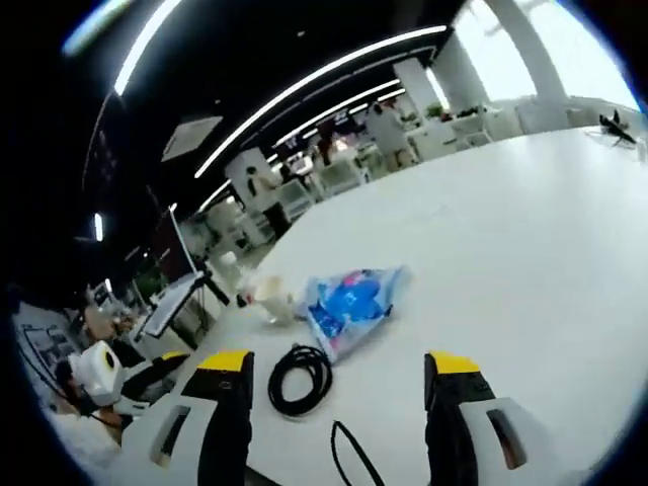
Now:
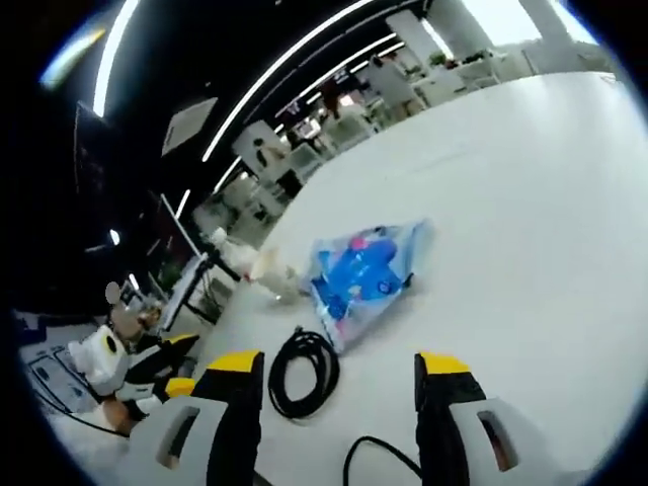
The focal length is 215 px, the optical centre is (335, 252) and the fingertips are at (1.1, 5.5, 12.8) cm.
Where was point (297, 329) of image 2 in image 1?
[294, 345]
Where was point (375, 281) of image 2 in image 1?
[362, 310]
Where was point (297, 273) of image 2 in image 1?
[294, 300]
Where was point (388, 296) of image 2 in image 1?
[373, 320]
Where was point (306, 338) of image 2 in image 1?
[303, 352]
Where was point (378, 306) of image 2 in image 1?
[366, 327]
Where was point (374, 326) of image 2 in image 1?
[362, 343]
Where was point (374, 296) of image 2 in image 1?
[362, 320]
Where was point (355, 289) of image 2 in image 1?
[347, 314]
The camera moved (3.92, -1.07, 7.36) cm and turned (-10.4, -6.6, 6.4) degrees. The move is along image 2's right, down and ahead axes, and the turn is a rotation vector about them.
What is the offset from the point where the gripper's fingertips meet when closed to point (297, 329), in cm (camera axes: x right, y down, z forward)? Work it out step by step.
Match in image 1: (294, 345)
Lens distortion: small
With the camera's turn undone = (294, 345) rotated by (10.4, 6.6, -6.4) degrees = (329, 303)
Shift in x = 329 - 297 = 32 px
Pixels from centre = 329 - 335 = -6 px
Depth = (focal length × move right - pixels from centre × move ahead) / shift = (215 × 3.92 - (-6) × 7.36) / 32 = (842.8 - (-44.16)) / 32 = 886.96 / 32 = 27.7 cm
Right of the camera ≈ -5.2 cm
Down from the camera ≈ 10.5 cm
Offset = (right, down, depth) - fingertips = (-5.2, 10.5, 27.7) - (1.1, 5.5, 12.8) = (-6.3, 5.0, 14.9) cm
Would closing now pinch that exact spot? no
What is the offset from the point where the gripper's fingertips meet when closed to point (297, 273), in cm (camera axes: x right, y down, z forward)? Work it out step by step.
Match in image 1: (294, 300)
Lens distortion: small
With the camera's turn undone = (294, 300) rotated by (10.4, 6.6, -6.4) degrees = (323, 263)
Shift in x = 323 - 297 = 26 px
Pixels from centre = 323 - 335 = -12 px
Depth = (focal length × move right - pixels from centre × move ahead) / shift = (215 × 3.92 - (-12) × 7.36) / 26 = (842.8 - (-88.32)) / 26 = 931.12 / 26 = 35.8 cm
Right of the camera = (x - centre x) × depth / focal length = (297 - 335) × 35.8 / 215 = -6.3 cm
Down from the camera = (y - centre y) × depth / focal length = (273 - 252) × 35.8 / 215 = 3.5 cm
Offset = (right, down, depth) - fingertips = (-6.3, 3.5, 35.8) - (1.1, 5.5, 12.8) = (-7.4, -2.0, 23.0) cm
Would closing now pinch that exact spot? no
